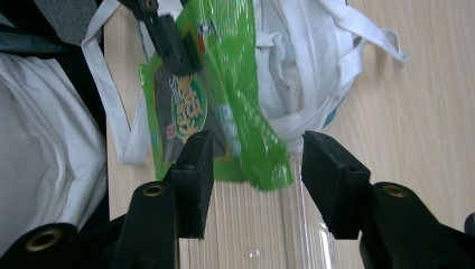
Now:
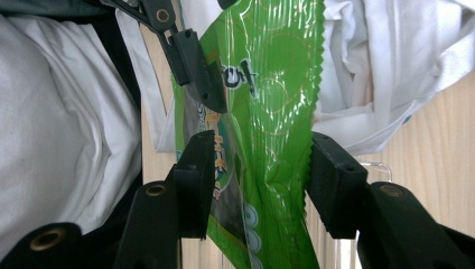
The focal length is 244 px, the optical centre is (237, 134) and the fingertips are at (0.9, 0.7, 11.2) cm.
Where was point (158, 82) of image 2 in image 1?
[122, 104]
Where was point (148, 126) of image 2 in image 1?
[114, 143]
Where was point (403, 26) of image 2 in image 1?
[317, 47]
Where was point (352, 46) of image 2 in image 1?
[285, 66]
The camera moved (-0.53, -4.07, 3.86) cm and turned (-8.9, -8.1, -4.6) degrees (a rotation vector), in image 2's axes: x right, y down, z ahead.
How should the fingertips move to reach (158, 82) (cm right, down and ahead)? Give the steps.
Match in image 1: (122, 104)
Lens distortion: small
Without the rotation = (122, 104) rotated by (8.9, 8.1, 4.6) degrees = (163, 59)
Parallax in y = 59 - 82 = -23 px
Pixels from centre = 59 - 134 = -75 px
Depth = (focal length × move down - pixels from centre × move ahead) / parallax = (244 × (-4.07) - (-75) × 3.86) / (-23) = (-993.08 - (-289.5)) / (-23) = -703.58 / (-23) = 30.6 cm
Right of the camera = (x - centre x) × depth / focal length = (158 - 237) × 30.6 / 244 = -9.9 cm
Down from the camera = (y - centre y) × depth / focal length = (82 - 134) × 30.6 / 244 = -6.5 cm
Offset = (right, down, depth) - fingertips = (-9.9, -6.5, 30.6) - (0.9, 0.7, 11.2) = (-10.8, -7.2, 19.4) cm
Is that point where the fingertips would close? no
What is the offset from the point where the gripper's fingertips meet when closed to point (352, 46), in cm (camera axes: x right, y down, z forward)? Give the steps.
Match in image 1: (285, 66)
Lens distortion: small
Without the rotation = (285, 66) rotated by (8.9, 8.1, 4.6) degrees = (334, 25)
Parallax in y = 25 - 46 = -21 px
Pixels from centre = 25 - 134 = -109 px
Depth = (focal length × move down - pixels from centre × move ahead) / parallax = (244 × (-4.07) - (-109) × 3.86) / (-21) = (-993.08 - (-420.74)) / (-21) = -572.34 / (-21) = 27.3 cm
Right of the camera = (x - centre x) × depth / focal length = (352 - 237) × 27.3 / 244 = 12.9 cm
Down from the camera = (y - centre y) × depth / focal length = (46 - 134) × 27.3 / 244 = -9.8 cm
Offset = (right, down, depth) - fingertips = (12.9, -9.8, 27.3) - (0.9, 0.7, 11.2) = (12.0, -10.5, 16.1) cm
Is that point where the fingertips would close? no
